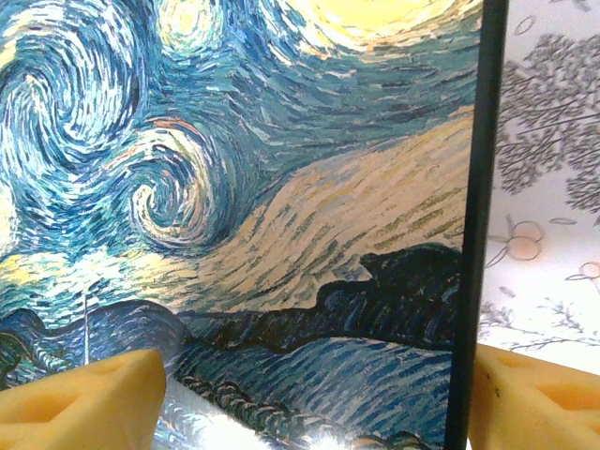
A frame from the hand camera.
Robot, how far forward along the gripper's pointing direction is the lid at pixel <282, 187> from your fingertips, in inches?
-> 0.4 in
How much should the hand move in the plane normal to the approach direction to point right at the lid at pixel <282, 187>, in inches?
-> 0.2 in left; 1.7 in up
